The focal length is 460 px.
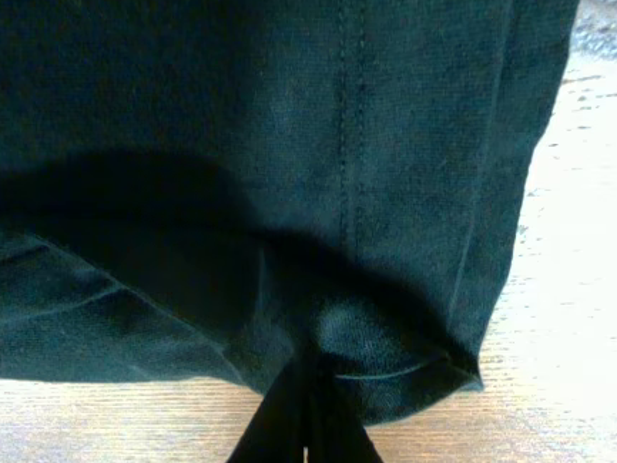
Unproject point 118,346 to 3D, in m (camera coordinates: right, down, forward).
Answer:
(-0.041, 0.025, 0.100)

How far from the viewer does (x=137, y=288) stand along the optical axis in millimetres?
90

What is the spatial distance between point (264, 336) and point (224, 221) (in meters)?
0.025

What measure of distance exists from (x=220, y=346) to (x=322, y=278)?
26 mm

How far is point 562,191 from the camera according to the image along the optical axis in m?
0.086

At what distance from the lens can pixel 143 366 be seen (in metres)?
0.108

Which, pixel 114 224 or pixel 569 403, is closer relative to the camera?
pixel 114 224

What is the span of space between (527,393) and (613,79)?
87 mm

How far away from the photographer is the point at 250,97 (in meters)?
0.076

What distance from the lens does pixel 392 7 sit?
2.62 inches

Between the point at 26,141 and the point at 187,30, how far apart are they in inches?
1.53

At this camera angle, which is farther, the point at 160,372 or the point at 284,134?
the point at 160,372

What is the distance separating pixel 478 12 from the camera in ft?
0.214

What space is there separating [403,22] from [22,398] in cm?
16.2

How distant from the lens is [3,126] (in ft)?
0.270

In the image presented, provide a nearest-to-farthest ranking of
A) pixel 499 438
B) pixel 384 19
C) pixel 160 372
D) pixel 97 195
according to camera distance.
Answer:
pixel 384 19 → pixel 97 195 → pixel 160 372 → pixel 499 438

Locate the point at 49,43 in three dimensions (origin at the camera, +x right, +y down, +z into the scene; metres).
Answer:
(-0.042, -0.030, 0.073)

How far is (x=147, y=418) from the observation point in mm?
151

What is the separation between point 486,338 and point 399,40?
0.076 meters

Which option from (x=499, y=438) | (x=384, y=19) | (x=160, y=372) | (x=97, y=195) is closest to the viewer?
(x=384, y=19)

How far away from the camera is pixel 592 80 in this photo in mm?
73

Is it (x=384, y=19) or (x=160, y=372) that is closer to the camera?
(x=384, y=19)

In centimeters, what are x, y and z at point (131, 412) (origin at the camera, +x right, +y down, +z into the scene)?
(-5.8, 5.9, 15.0)
